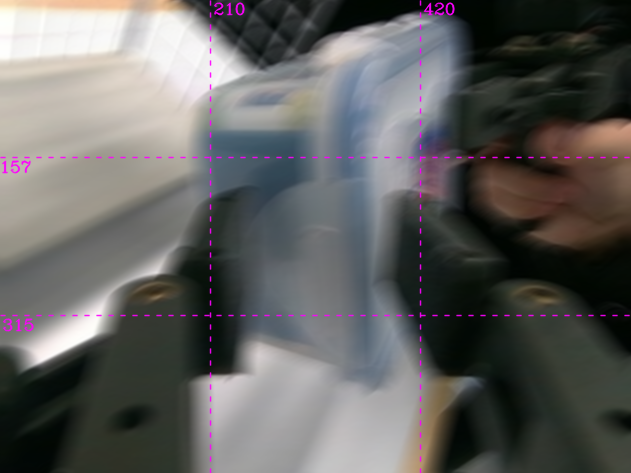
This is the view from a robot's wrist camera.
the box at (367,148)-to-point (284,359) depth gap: 193 mm
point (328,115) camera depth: 104 mm
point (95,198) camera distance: 275 mm
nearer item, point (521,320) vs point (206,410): point (521,320)
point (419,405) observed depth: 347 mm
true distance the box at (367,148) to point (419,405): 297 mm
